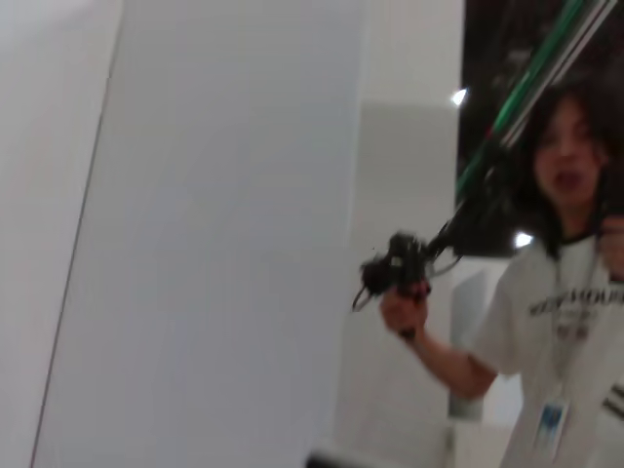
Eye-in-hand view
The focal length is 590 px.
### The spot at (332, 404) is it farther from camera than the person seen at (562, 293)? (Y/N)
N

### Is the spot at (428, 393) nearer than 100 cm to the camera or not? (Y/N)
N

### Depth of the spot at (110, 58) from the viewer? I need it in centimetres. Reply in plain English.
The estimated depth of the spot at (110, 58) from the camera is 94.9 cm.

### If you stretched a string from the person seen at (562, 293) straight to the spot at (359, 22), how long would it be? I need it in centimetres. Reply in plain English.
The distance from the person seen at (562, 293) to the spot at (359, 22) is 57.6 cm.

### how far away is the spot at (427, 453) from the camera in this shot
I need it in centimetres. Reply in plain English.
The range from the camera to the spot at (427, 453) is 173.7 cm.

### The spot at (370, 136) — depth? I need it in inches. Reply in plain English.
In camera coordinates, the spot at (370, 136) has a depth of 81.0 in.

